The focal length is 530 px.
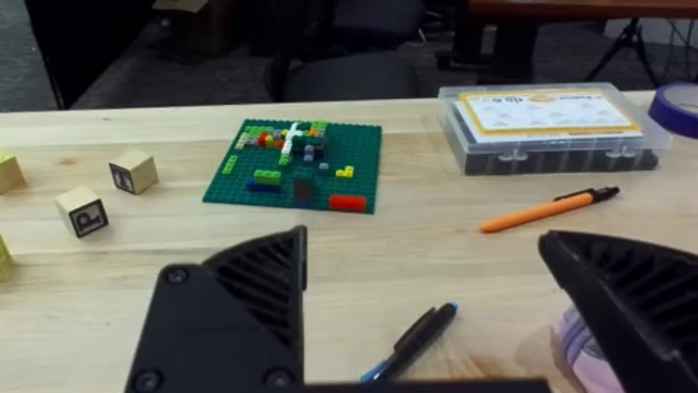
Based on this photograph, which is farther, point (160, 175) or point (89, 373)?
point (160, 175)

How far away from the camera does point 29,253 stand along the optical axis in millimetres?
427

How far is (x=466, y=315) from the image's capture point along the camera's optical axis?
0.390 metres

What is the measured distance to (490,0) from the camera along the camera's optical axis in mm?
1381

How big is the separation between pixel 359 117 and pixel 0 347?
42.3 cm

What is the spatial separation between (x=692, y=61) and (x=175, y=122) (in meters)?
2.737

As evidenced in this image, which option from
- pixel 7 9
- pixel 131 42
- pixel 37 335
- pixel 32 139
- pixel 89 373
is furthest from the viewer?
pixel 7 9

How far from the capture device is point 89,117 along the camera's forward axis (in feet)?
2.046

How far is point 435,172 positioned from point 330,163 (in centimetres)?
10.5

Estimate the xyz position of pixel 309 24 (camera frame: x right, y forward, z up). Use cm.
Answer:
(-13.5, 176.6, 57.7)

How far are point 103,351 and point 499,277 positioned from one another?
29.6 cm

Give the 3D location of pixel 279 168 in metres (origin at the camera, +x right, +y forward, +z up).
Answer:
(-0.070, 0.527, 0.028)

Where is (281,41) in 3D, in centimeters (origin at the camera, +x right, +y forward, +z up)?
(-19.6, 152.0, 44.8)

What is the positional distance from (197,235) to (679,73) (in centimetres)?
267.4

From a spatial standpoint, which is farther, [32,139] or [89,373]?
[32,139]

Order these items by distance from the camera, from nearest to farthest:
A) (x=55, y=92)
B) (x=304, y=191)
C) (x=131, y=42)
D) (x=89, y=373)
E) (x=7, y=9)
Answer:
(x=89, y=373) → (x=304, y=191) → (x=55, y=92) → (x=131, y=42) → (x=7, y=9)

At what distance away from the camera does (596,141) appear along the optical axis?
0.520 metres

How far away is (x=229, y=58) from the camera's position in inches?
105.33

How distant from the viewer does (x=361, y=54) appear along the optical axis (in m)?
1.827

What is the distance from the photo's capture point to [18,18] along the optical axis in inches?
117.57

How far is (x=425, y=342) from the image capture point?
0.363m

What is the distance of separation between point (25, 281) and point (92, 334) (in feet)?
0.291

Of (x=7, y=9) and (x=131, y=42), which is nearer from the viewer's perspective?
(x=131, y=42)
